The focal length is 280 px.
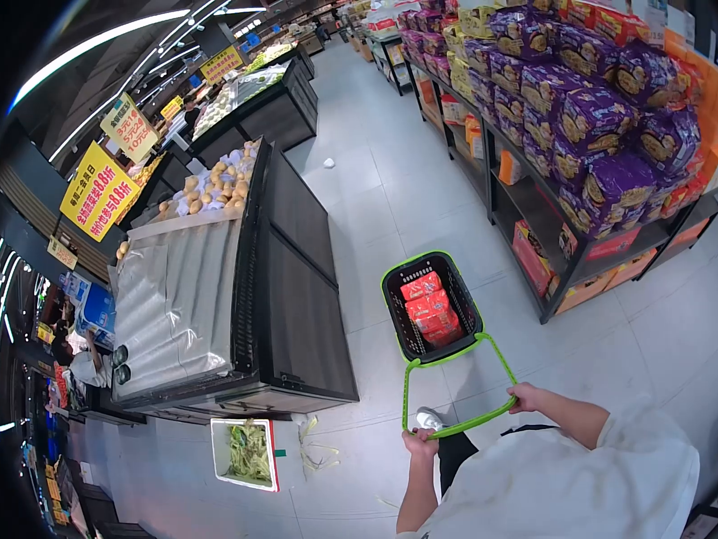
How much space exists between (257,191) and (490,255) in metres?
1.549

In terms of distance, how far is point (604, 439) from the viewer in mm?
210

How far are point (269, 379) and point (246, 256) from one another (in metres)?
0.529

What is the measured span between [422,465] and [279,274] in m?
1.066

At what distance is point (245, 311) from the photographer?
1.007m

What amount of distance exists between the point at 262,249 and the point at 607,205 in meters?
1.351

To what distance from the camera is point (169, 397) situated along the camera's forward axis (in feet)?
3.713

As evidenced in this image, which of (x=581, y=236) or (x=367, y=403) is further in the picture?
(x=367, y=403)

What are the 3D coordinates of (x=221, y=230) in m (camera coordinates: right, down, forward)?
(-0.708, -0.204, 1.274)

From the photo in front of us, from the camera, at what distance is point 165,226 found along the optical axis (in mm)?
1304

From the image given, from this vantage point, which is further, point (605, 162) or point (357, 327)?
point (357, 327)

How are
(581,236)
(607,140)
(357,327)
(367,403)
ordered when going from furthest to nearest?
(357,327) > (367,403) > (581,236) > (607,140)

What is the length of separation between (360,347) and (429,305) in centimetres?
65.6

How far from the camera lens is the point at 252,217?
1.305m

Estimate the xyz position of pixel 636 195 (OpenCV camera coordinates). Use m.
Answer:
(0.659, -0.202, 0.389)

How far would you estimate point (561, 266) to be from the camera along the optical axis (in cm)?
95.5

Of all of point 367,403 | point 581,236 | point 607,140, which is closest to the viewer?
point 607,140

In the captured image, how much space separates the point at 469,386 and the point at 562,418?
1.111 metres

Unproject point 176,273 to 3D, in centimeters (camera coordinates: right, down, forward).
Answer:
(-89.2, 0.3, 112.1)

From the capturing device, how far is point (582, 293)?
1001 mm

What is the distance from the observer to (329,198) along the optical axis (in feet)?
9.902

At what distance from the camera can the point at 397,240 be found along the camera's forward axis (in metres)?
2.129
